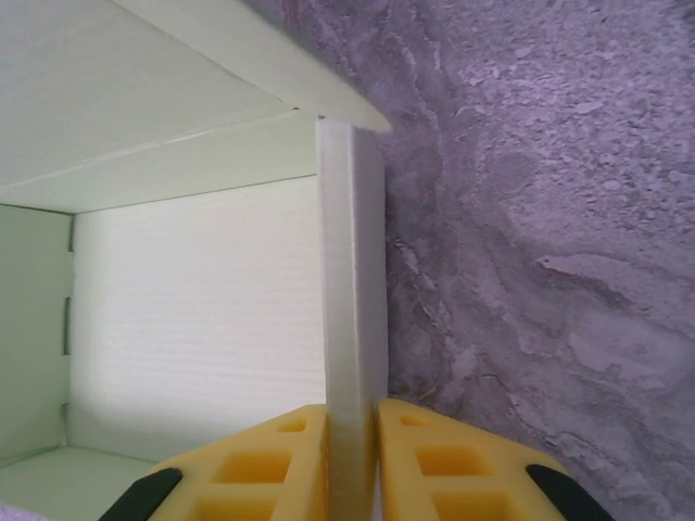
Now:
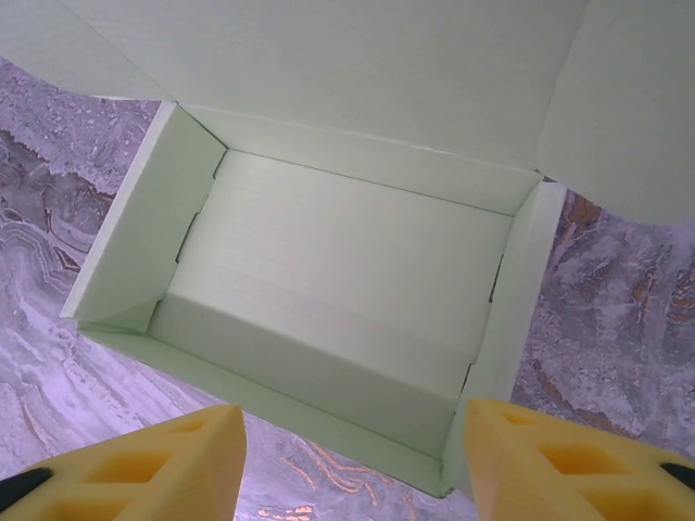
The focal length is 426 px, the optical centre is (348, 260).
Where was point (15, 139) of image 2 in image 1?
hidden
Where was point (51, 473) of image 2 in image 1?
on the gripper
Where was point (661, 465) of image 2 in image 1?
on the gripper
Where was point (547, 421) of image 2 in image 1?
on the gripper
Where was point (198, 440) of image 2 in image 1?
on the gripper
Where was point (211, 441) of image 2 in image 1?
on the gripper
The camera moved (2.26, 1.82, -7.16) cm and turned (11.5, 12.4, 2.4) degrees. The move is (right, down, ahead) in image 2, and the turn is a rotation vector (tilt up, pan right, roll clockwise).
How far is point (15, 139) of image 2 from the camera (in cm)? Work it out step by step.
Match in image 1: hidden, so can't triangulate
Estimated depth ≈ 25.4 cm
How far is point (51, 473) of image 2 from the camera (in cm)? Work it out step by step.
Match in image 1: it moves with the camera, so can't triangulate
Estimated depth ≈ 6.4 cm
